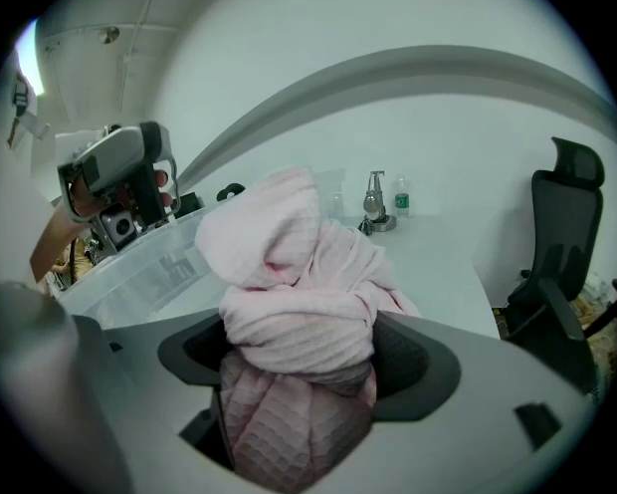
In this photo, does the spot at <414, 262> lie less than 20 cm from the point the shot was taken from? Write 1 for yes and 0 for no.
0
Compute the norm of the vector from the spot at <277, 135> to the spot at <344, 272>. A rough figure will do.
approx 100 cm
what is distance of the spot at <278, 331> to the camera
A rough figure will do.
About 5 cm from the camera.
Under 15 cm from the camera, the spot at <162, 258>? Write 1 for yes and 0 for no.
0
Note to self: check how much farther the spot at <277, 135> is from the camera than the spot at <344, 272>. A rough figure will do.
Looks like 70 cm.
